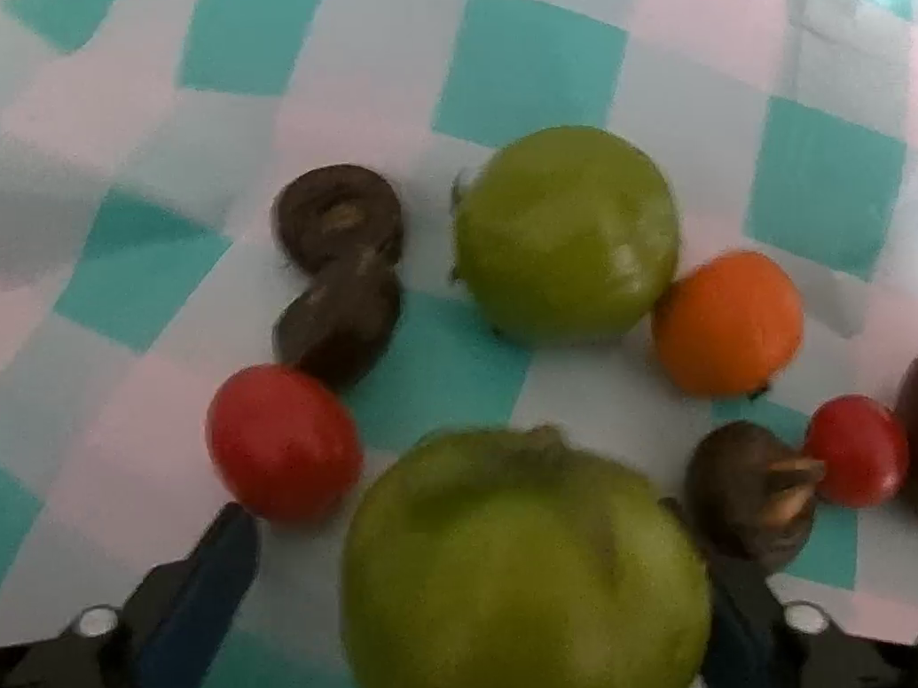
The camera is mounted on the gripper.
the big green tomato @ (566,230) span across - 0.057m
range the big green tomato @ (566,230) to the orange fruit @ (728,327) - 0.048m
